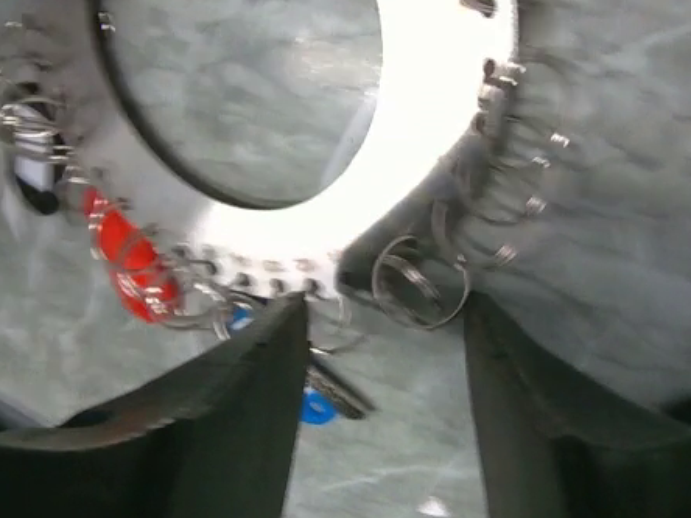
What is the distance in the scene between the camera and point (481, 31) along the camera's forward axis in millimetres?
118

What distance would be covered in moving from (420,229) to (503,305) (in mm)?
27

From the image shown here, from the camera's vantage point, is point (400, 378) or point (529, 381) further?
point (400, 378)

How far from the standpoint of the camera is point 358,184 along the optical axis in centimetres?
15.0

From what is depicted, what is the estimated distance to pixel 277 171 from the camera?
161mm

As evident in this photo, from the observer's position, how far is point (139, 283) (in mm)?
203

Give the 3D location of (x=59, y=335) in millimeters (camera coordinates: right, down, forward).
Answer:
(-112, 30, 253)

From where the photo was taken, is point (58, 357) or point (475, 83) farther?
point (58, 357)

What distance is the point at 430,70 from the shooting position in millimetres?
127

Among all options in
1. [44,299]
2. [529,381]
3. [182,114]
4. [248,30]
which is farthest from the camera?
[44,299]

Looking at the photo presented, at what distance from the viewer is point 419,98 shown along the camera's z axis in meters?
0.132

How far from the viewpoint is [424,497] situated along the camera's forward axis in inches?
7.46

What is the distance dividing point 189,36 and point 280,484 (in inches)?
4.27

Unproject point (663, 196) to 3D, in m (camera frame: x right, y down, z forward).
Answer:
(0.063, -0.012, 0.115)

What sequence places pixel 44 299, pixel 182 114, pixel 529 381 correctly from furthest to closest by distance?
pixel 44 299 → pixel 182 114 → pixel 529 381

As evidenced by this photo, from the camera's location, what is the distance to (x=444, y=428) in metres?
0.172

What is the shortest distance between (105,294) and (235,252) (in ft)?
0.234

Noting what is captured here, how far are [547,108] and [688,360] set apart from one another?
0.063 metres

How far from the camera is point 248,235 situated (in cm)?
17.4

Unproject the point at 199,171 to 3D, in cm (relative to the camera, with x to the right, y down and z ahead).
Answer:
(-4.0, -2.5, 17.5)

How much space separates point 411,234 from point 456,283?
16 mm

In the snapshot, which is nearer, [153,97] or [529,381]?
[529,381]
